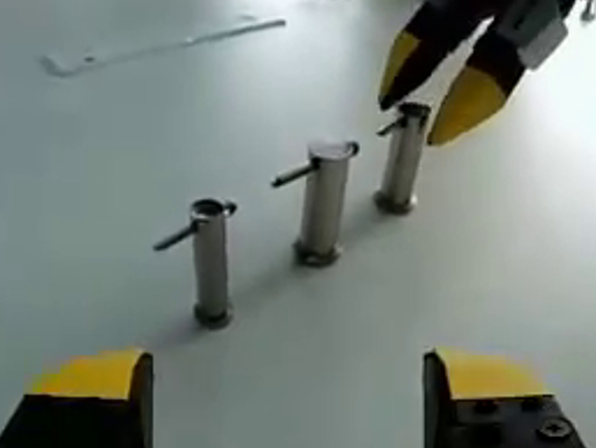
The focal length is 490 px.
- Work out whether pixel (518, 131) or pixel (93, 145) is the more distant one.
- Pixel (518, 131).
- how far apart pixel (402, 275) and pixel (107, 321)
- About 15.0 cm.
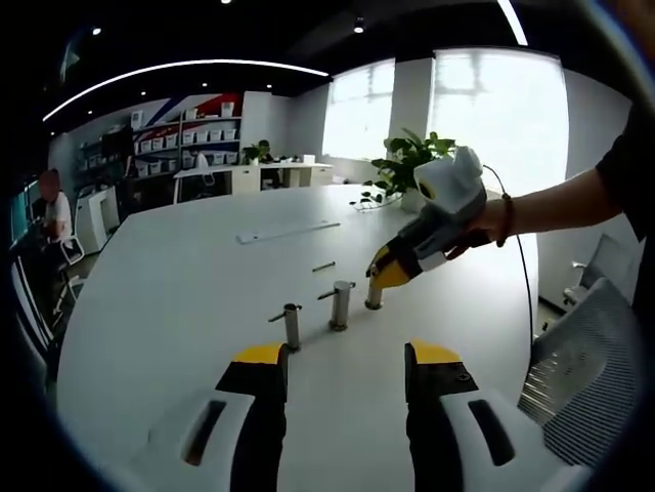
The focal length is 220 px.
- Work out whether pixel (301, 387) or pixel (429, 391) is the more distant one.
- Pixel (301, 387).
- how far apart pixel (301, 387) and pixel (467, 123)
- About 279.5 cm.
